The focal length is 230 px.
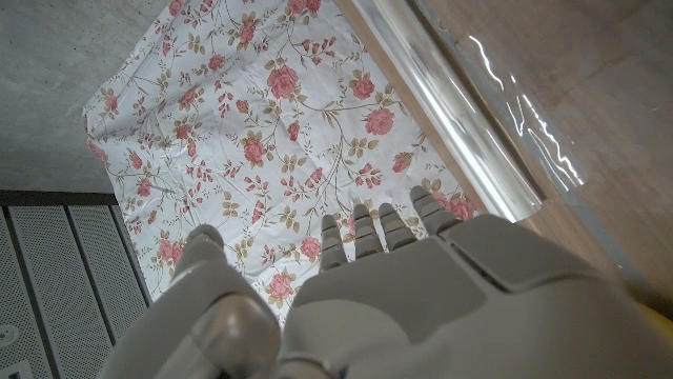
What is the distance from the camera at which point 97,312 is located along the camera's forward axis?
3.624 ft

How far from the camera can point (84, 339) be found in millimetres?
1032

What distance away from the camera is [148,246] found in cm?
71.0

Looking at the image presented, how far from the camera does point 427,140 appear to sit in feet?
1.592

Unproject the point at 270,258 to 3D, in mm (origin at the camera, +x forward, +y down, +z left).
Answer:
(581, 144, 151)

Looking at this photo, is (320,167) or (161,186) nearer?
(320,167)

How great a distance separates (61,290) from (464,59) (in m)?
1.671

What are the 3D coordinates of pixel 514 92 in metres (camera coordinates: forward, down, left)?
(0.189, -0.077, -0.148)

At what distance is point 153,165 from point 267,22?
1.709ft

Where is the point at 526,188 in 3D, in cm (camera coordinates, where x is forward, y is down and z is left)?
(23.1, -0.6, -19.2)

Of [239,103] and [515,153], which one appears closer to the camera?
[515,153]

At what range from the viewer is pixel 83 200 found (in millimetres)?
1324

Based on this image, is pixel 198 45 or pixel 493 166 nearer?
pixel 493 166

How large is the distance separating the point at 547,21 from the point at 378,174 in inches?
14.99

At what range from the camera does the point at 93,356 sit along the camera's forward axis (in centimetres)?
102.3

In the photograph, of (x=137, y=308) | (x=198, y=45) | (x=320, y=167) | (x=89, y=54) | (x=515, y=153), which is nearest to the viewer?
(x=515, y=153)

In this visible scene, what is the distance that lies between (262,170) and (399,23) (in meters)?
0.455

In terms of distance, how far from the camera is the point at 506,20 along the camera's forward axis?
0.523 feet

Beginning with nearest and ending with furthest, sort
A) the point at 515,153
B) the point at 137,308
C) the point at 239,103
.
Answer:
the point at 515,153
the point at 239,103
the point at 137,308

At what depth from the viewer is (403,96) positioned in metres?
0.478

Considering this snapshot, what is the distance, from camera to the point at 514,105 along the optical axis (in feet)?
0.651

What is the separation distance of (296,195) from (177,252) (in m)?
0.395

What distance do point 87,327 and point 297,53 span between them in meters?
1.417
